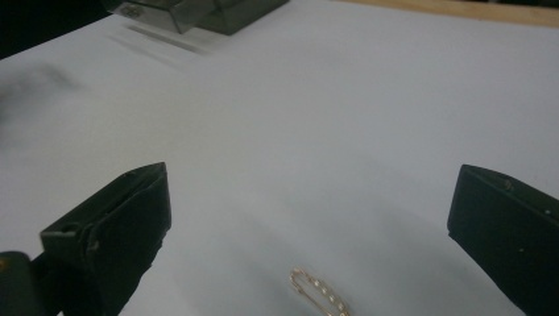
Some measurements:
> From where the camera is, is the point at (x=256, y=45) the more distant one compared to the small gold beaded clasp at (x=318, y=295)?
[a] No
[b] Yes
[b] Yes
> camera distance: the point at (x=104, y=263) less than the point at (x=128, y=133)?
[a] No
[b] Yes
[b] Yes
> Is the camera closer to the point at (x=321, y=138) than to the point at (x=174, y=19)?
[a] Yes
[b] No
[a] Yes
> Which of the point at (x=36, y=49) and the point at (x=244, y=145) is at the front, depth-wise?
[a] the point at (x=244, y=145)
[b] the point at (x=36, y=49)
[a] the point at (x=244, y=145)
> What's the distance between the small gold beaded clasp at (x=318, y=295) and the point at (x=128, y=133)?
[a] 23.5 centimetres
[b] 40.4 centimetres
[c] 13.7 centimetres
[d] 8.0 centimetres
[a] 23.5 centimetres
